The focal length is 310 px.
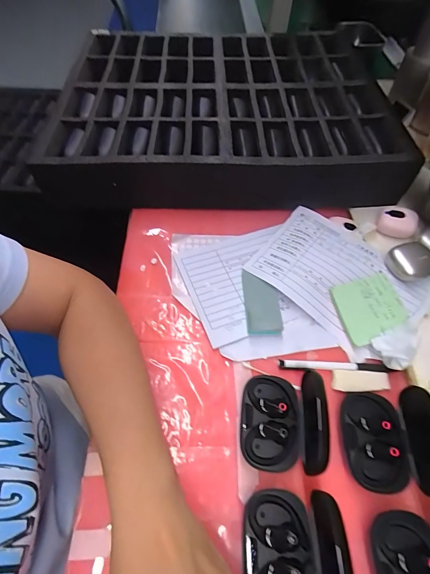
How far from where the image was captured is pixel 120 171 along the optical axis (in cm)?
42.7

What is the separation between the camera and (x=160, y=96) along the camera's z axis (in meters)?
0.520

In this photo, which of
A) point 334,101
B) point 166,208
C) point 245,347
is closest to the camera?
point 245,347

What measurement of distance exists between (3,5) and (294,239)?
3.618ft

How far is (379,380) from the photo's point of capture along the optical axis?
0.348m

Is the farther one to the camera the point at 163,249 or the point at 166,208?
the point at 166,208

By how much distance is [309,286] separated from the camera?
1.300 feet

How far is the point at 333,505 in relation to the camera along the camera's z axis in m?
0.245

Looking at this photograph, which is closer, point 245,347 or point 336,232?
point 245,347

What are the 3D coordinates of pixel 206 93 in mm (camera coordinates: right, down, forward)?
(-16, -338, 543)

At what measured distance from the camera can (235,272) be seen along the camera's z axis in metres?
0.421

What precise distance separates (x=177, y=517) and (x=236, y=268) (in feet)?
0.919

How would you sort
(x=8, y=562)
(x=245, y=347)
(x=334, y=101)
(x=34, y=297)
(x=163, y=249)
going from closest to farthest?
(x=8, y=562) < (x=34, y=297) < (x=245, y=347) < (x=163, y=249) < (x=334, y=101)

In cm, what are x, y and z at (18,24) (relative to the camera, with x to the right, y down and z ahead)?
(-56.7, -75.6, 88.4)

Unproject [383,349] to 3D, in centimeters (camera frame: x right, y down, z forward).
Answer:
(18.7, 6.9, 34.8)

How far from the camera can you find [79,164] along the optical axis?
41.6 centimetres

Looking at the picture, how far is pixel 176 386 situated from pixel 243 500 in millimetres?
123

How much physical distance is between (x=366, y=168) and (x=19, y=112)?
42.02 inches

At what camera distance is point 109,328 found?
31.1 cm

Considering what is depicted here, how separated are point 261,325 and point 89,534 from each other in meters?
0.257

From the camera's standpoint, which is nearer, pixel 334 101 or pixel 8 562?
pixel 8 562

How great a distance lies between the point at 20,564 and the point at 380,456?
0.965 feet

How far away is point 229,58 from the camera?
1.995ft
